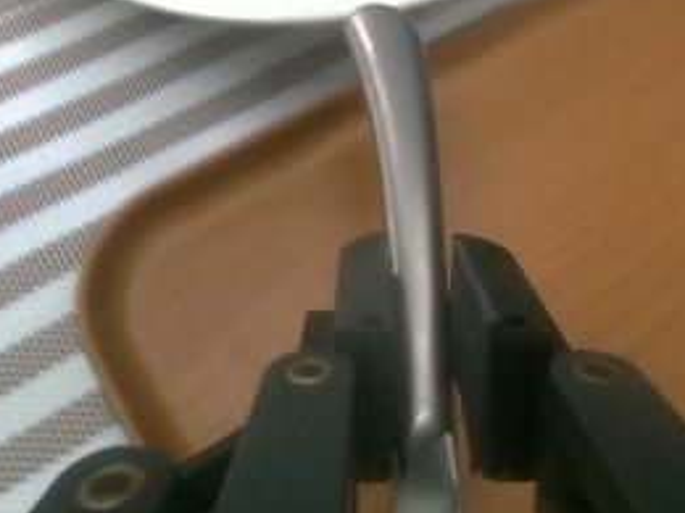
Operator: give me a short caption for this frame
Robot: Gripper jaws around a metal utensil handle
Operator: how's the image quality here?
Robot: Soft and a bit blurry, low detail
Operator: Along the viewing direction, how far away is the point at (325, 298), in mm? Roughly is fine. Answer in a sentence.
Robot: From the viewpoint of this photo, the point at (325, 298) is 159 millimetres away.
Operator: From this vantage point, how far off is the metal utensil handle seen at (409, 180), in mm? Roughly is fine. Answer in a sentence.
Robot: By my estimate, the metal utensil handle seen at (409, 180) is 96 millimetres from the camera.
Operator: dist the point at (380, 282) to the metal utensil handle seen at (409, 180), in mm? Roughly is fine. Answer in a sentence.
Robot: The distance of the point at (380, 282) from the metal utensil handle seen at (409, 180) is about 20 millimetres.
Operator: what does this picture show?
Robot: A dark gripper has its jaws on either side of a silver utensil handle above a brown wood-look tray, with a striped mat under the tray and the edge of a white object at the top.
Operator: Is distance camera to the point at (61, 324) smaller than 100 millimetres? Write 1 for yes and 0 for no.
Robot: 0
